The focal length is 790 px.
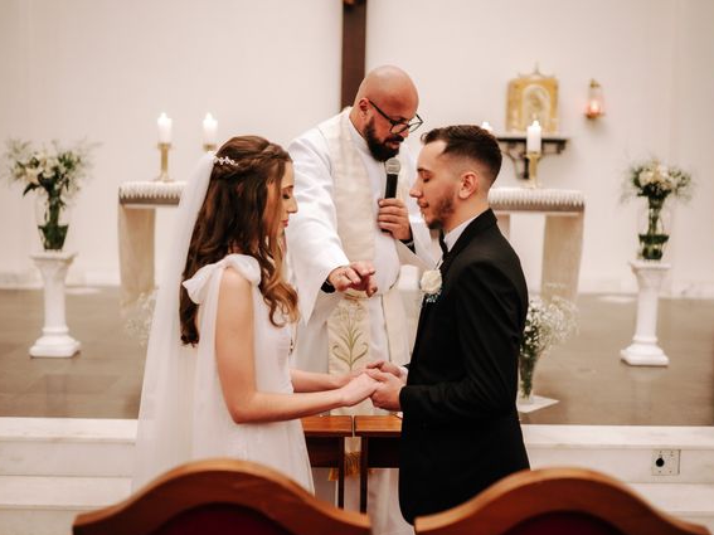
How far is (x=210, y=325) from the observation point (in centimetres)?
204

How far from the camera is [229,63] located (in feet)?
28.4

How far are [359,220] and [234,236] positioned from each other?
1490mm

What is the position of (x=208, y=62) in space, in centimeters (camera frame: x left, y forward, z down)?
(163, 865, -226)

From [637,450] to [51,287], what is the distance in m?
3.95

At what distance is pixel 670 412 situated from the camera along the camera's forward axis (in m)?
4.39

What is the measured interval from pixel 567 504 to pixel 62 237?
5044 mm

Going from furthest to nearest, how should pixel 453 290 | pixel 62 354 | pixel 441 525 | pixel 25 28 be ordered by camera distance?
pixel 25 28 > pixel 62 354 > pixel 453 290 > pixel 441 525

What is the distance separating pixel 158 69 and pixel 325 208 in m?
5.95

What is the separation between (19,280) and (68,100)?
2044mm

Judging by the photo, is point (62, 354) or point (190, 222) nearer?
point (190, 222)

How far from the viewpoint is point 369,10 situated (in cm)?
869

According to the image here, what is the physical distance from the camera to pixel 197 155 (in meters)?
8.77

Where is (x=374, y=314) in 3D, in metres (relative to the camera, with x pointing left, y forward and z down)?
(-0.08, 3.52, 0.21)

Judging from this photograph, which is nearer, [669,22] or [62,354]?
[62,354]

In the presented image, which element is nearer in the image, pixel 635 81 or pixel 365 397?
pixel 365 397

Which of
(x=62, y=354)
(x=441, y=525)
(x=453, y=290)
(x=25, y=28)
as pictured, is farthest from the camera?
(x=25, y=28)

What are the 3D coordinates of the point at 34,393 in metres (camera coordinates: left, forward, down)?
(1.83, 4.49, 0.71)

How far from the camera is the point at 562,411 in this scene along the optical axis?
4.38 m

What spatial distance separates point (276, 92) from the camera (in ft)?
28.5

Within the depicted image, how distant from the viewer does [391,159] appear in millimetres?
3552

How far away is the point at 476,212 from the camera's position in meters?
2.14

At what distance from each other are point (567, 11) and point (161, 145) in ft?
17.4
